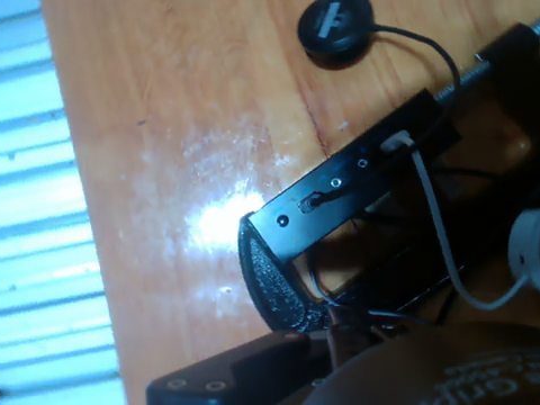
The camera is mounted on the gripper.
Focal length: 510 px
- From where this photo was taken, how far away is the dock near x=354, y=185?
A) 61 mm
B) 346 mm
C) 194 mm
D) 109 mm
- B) 346 mm
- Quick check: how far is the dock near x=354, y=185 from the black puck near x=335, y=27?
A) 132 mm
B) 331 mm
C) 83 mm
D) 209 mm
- A) 132 mm
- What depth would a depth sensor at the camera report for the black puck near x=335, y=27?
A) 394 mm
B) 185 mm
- A) 394 mm
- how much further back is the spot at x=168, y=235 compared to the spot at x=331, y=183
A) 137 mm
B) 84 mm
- B) 84 mm
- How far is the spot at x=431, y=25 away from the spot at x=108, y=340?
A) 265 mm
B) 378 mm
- B) 378 mm
